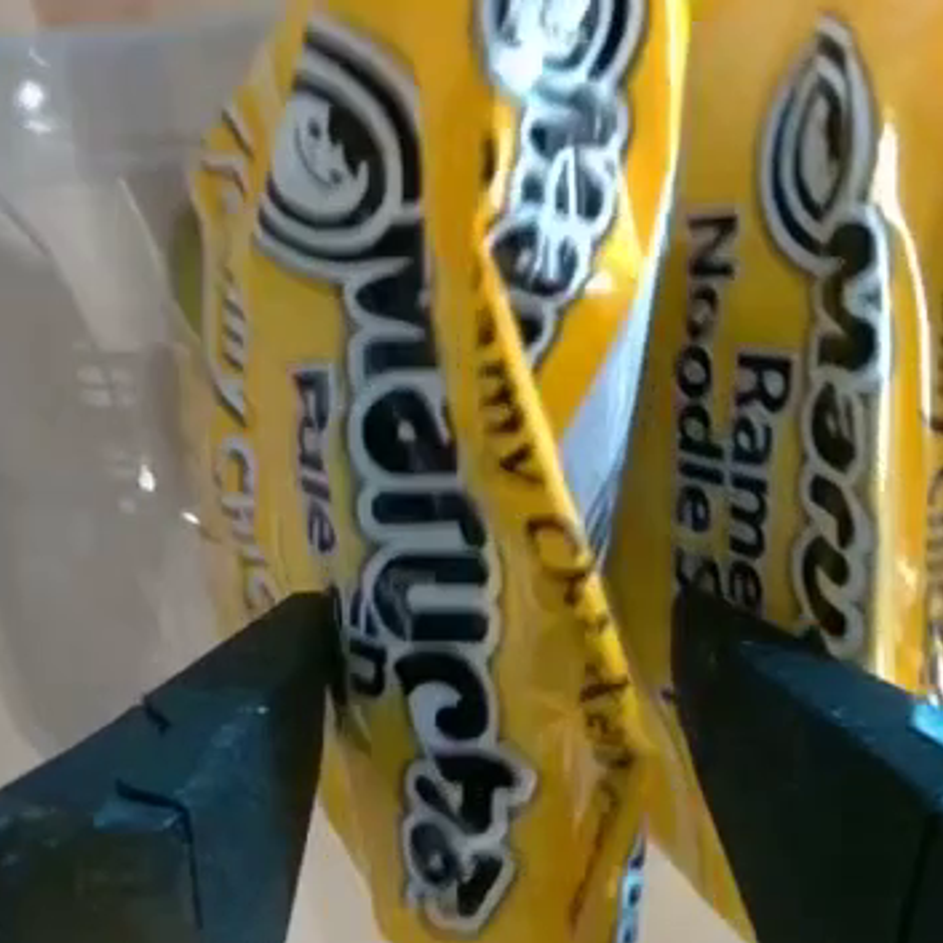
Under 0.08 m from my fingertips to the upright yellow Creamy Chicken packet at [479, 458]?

yes

